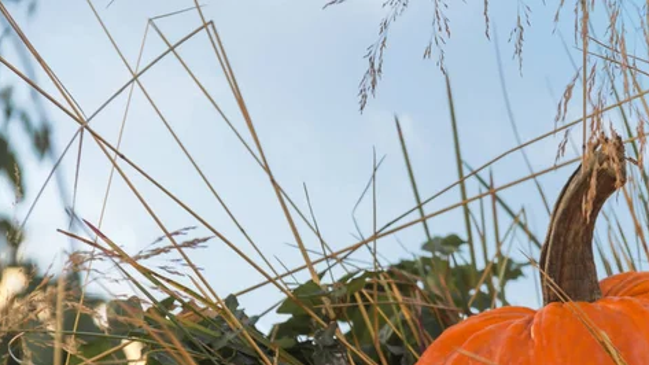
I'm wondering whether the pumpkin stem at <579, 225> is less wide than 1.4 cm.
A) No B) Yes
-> A) No
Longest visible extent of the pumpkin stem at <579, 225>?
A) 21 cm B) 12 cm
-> B) 12 cm
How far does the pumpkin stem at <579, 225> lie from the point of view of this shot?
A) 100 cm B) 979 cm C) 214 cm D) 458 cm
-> A) 100 cm
